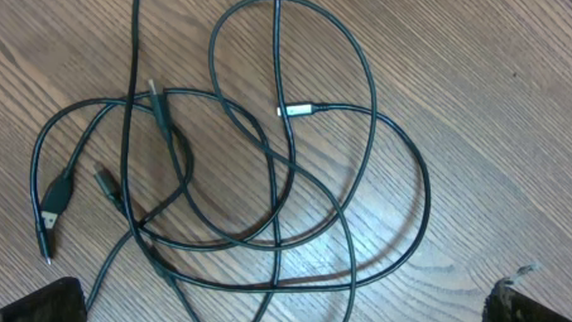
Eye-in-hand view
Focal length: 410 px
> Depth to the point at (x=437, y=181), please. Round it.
about 35 cm
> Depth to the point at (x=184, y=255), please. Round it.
about 33 cm
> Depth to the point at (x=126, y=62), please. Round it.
about 34 cm
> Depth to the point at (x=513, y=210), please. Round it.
about 36 cm
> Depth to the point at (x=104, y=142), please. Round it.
about 33 cm
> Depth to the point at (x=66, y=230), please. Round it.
about 33 cm
